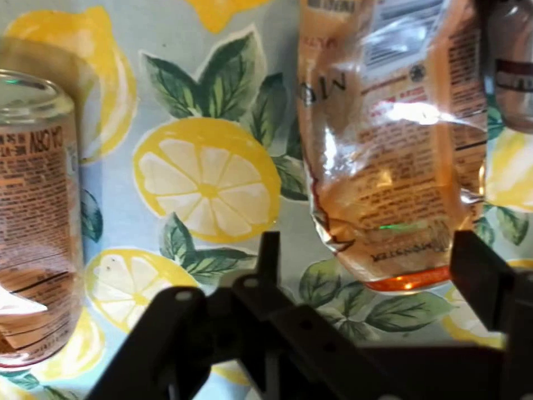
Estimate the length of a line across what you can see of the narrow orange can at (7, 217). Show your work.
True size ~ 15.6 cm
Endpoints: (1, 70), (15, 369)
Apparent size = sqrt((15 - 1)**2 + (369 - 70)**2) = 299 px
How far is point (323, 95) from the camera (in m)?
0.157
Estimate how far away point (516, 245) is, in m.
0.232
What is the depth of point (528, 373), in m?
0.076
